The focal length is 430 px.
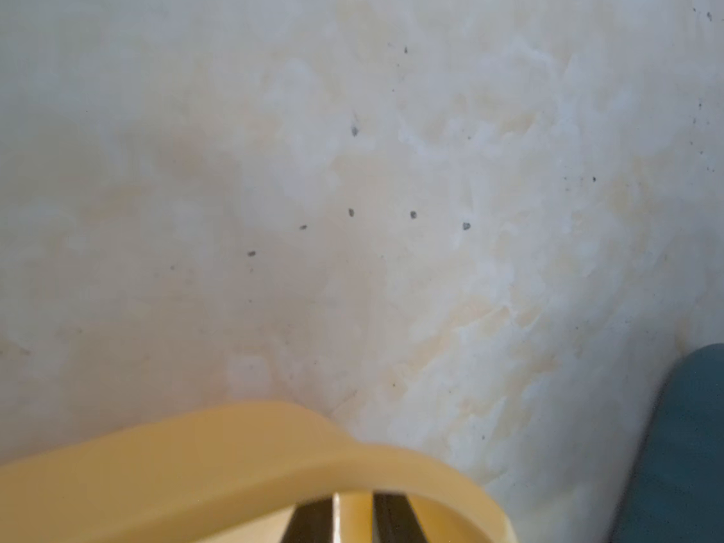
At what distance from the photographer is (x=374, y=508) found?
8.7 centimetres

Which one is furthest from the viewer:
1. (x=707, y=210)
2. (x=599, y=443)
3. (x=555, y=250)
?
(x=707, y=210)

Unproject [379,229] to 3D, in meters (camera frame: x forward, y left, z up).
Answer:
(0.134, -0.005, 0.012)

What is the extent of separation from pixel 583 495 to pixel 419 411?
0.096 meters

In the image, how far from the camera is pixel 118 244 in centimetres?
10.0

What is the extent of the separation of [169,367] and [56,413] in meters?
0.025

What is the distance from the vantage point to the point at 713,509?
0.183 m

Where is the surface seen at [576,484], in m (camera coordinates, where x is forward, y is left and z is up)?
(0.188, -0.088, -0.082)

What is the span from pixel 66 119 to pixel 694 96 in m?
0.257

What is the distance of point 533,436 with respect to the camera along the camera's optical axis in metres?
0.174

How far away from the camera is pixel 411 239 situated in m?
0.140

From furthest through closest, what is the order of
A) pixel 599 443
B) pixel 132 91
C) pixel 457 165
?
pixel 599 443
pixel 457 165
pixel 132 91

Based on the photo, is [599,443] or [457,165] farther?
[599,443]

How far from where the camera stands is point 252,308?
117mm

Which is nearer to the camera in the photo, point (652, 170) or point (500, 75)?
point (500, 75)

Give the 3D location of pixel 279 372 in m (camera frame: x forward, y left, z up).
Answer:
(0.122, 0.023, -0.027)

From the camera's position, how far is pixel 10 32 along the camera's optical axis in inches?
3.37

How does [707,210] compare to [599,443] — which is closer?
[599,443]

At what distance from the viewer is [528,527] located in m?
0.177

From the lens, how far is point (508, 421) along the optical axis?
0.167 metres

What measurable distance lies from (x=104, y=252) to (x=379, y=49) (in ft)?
0.308

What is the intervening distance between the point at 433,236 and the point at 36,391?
11.5cm
